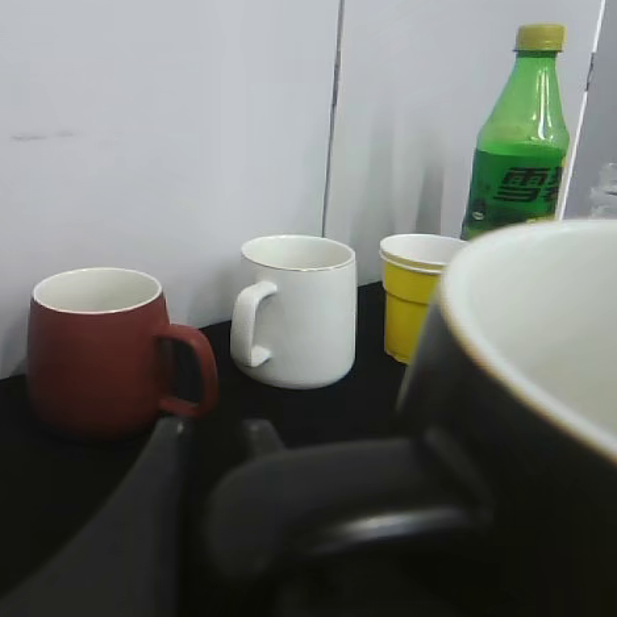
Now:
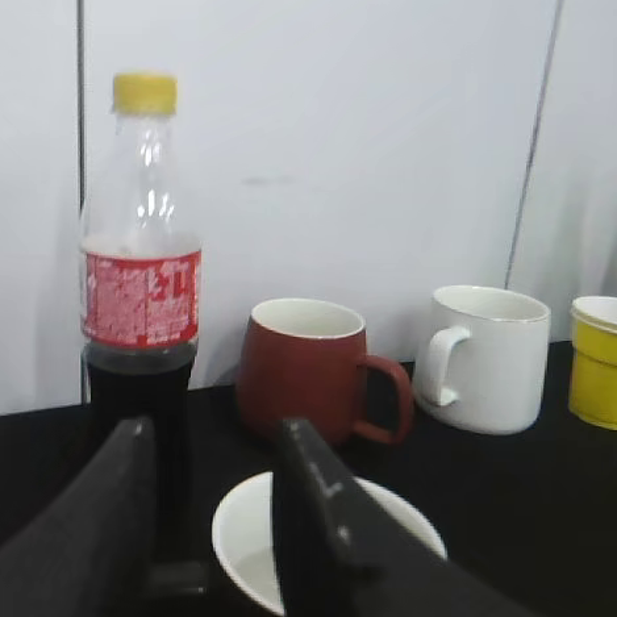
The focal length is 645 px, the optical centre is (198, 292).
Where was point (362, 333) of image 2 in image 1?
[160, 300]
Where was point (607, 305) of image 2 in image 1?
[411, 243]
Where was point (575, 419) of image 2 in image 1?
[391, 360]
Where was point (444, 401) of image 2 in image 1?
[255, 362]
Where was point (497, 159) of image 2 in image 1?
[300, 99]
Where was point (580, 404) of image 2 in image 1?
[395, 345]
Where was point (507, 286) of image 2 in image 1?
[324, 231]
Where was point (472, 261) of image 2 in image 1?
[287, 208]
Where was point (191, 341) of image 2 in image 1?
out of view
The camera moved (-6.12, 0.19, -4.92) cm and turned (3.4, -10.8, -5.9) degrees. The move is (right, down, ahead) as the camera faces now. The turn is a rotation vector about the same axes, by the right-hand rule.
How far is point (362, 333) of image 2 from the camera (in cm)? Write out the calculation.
In image 1: (160, 300)
Lens distortion: small
Corrected for the turn = (160, 300) rotated by (-3.4, 10.8, 5.9) degrees = (279, 341)
Shift in x = 279 - 362 = -83 px
Pixels from centre = 279 - 198 = 81 px
Depth = (focal length * move right - pixels from centre * move ahead) / shift = (645 * (-6.12) - 81 * (-4.92)) / (-83) = (-3947.4 - (-398.52)) / (-83) = -3548.88 / (-83) = 42.8 cm
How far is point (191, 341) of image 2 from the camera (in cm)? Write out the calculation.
In image 1: out of view, so can't triangulate
Depth ~ 32.4 cm
